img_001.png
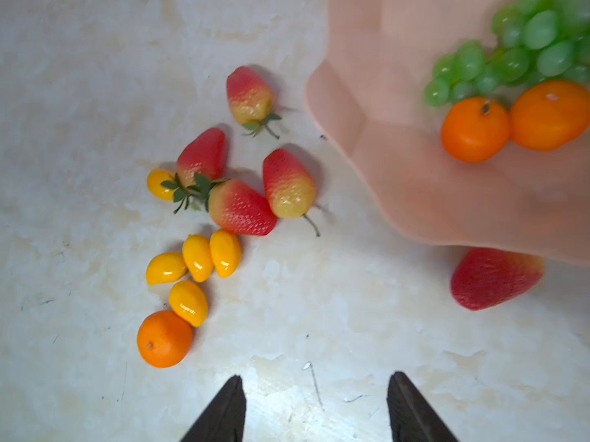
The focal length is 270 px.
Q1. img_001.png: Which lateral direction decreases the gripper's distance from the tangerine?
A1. right

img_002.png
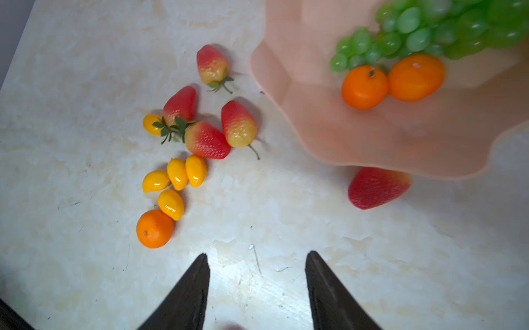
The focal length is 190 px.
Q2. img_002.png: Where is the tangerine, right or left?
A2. right

